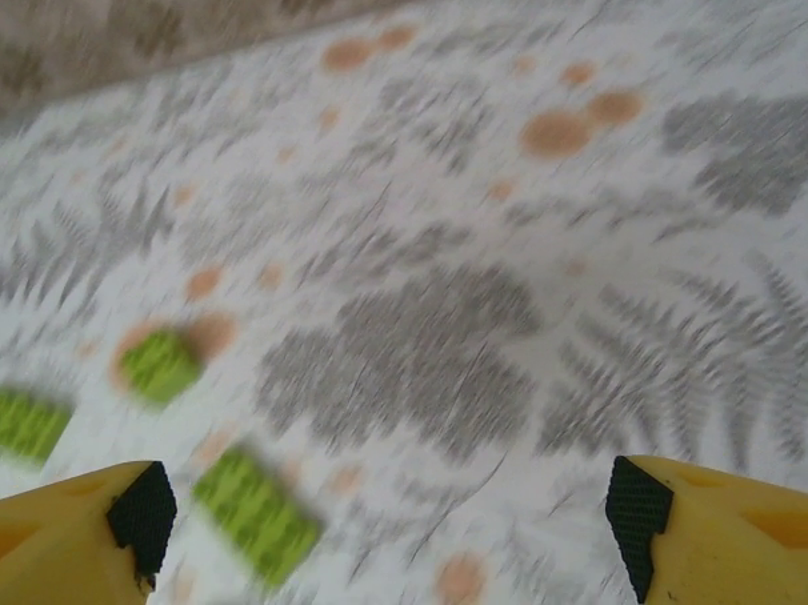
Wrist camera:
If this photo were flipped top-to-bottom, on which side of centre would the dark green lego brick at (x=264, y=521) be: left or right?
Answer:
Left.
Suppose the picture is drawn on a screen starting at its bottom row. Which shows up first, the dark green lego brick at (x=264, y=521) or the lime brick at (x=160, y=368)?
Answer:
The dark green lego brick.
